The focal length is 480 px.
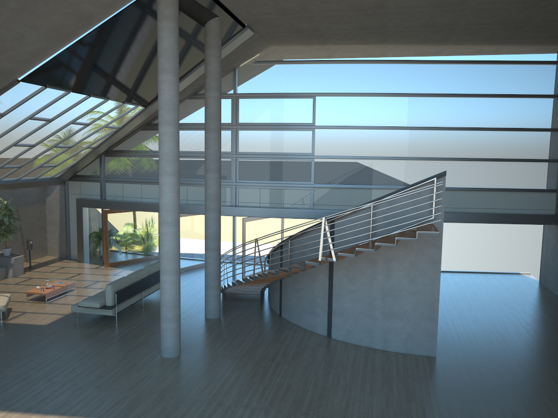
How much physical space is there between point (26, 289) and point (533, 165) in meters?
15.1

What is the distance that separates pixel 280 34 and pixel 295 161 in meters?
3.74

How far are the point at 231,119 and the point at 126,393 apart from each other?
30.4ft

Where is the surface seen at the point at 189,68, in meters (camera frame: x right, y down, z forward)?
(-2.38, -3.76, 12.90)

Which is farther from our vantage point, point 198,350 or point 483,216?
point 483,216

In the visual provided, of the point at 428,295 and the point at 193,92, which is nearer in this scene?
the point at 428,295

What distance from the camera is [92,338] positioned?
10.1m

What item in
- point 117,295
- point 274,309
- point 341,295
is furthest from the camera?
point 274,309

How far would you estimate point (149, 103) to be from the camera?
14030 millimetres

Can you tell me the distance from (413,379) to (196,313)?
18.1 feet

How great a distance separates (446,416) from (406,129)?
29.5 feet

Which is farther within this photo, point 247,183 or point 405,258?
point 247,183

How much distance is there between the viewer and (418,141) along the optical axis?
14383mm

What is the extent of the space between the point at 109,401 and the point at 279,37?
1000 cm

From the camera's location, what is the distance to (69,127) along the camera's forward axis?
12.8 meters

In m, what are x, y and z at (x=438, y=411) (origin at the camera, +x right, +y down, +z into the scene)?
(2.46, 3.11, 7.43)

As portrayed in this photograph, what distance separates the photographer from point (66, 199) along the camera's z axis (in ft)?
57.4

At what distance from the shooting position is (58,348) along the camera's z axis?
960 centimetres

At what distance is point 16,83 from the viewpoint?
927cm

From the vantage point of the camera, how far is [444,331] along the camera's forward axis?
1086 centimetres

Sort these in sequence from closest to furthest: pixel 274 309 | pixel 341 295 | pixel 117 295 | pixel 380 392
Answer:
pixel 380 392
pixel 341 295
pixel 117 295
pixel 274 309

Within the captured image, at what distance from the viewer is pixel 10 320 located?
36.6 ft

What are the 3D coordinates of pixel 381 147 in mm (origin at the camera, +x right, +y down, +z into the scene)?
(3057, -1834, 14458)
